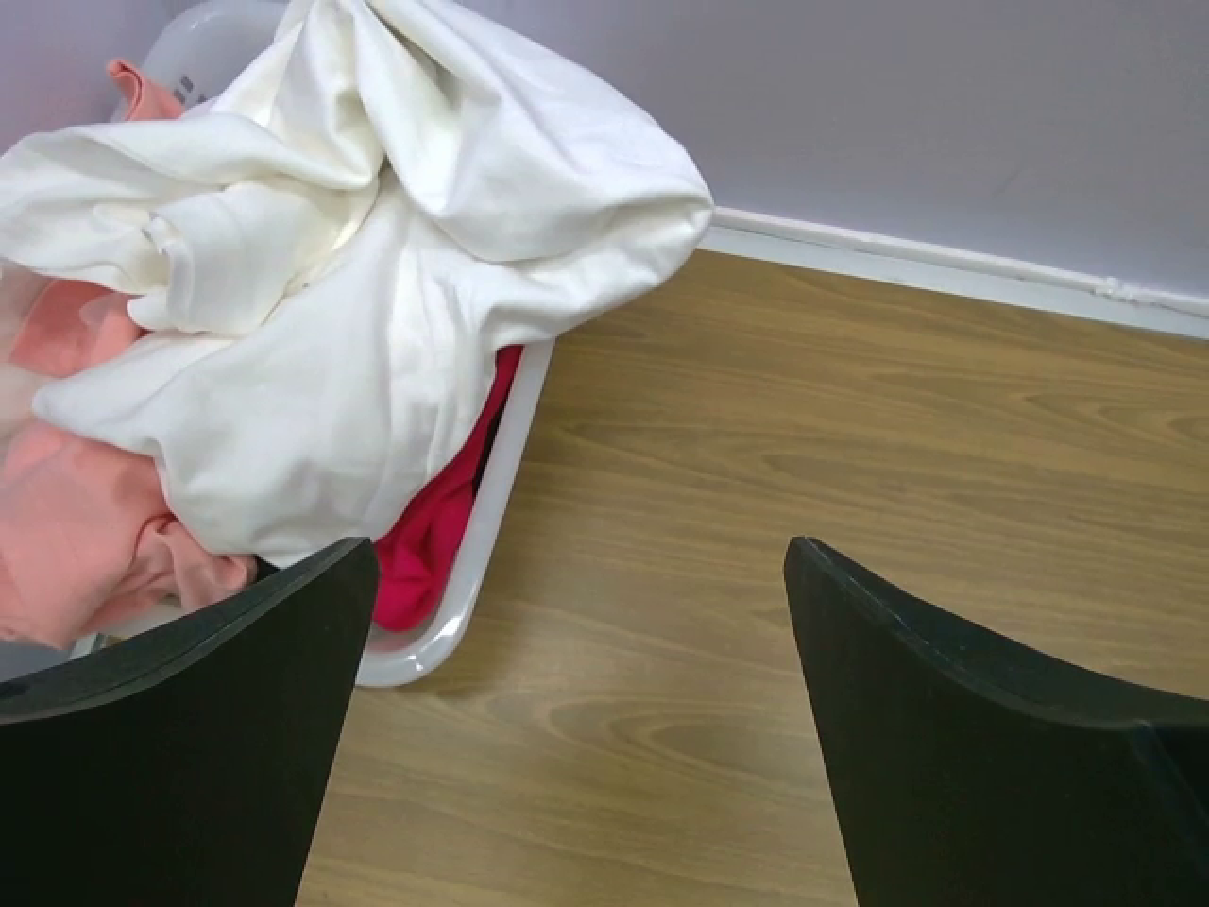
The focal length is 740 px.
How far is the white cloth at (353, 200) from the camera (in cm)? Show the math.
Real size ≈ 24.0 cm
Edges: (91, 436), (529, 42)
Size in pixels = √((529 − 91)² + (436 − 42)²) = 589 px
Depth = focal length × real size ÷ size in pixels = 740 × 24.0 ÷ 589 = 30.2 cm
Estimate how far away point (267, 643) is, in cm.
10.4
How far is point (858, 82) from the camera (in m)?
0.396
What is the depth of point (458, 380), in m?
0.314
